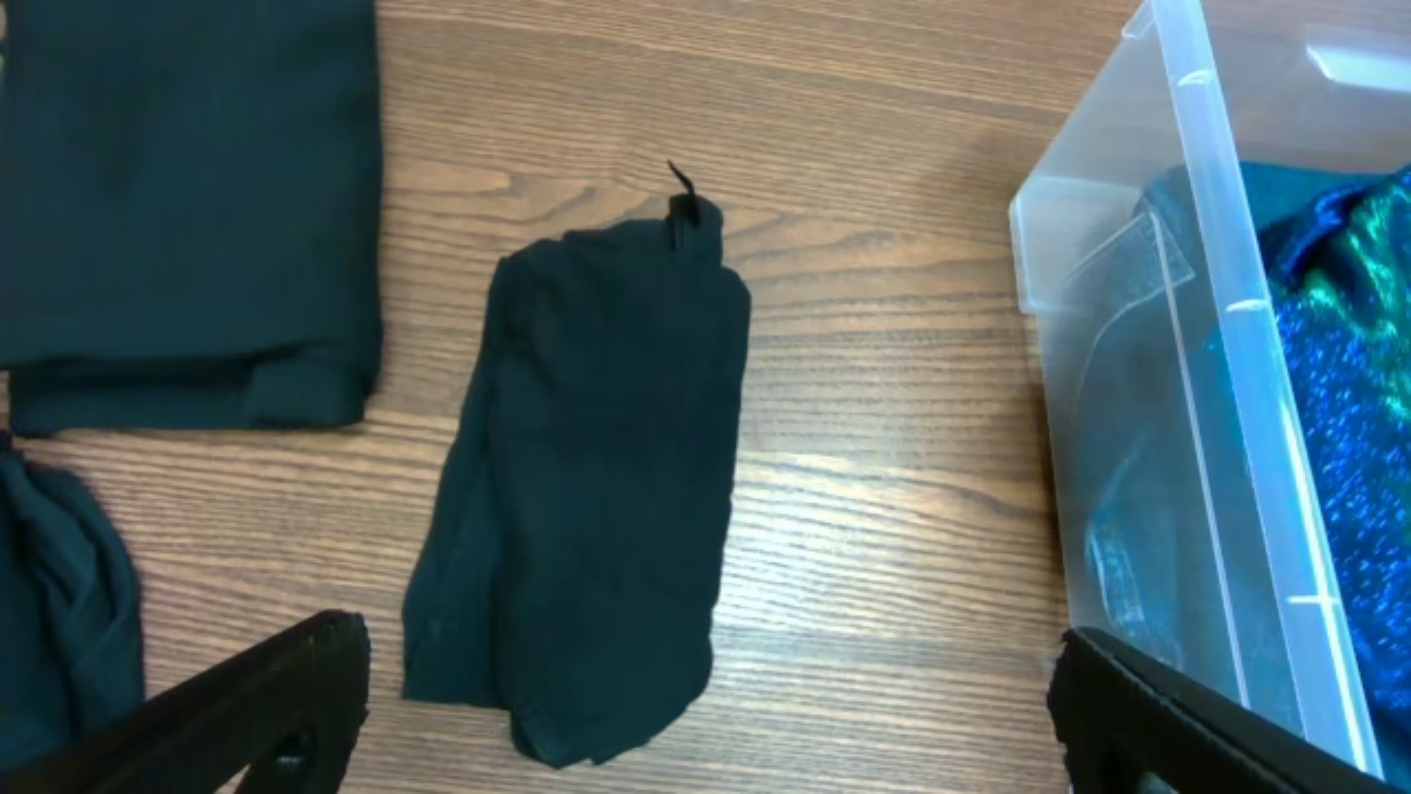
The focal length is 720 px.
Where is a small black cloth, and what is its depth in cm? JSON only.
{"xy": [565, 583], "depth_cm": 24.3}
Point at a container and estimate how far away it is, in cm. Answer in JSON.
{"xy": [1242, 80], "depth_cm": 28.7}
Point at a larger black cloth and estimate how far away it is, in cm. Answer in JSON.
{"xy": [192, 135], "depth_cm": 27.1}
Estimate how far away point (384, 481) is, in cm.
28.5
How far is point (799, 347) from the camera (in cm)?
32.7
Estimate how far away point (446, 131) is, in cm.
34.1
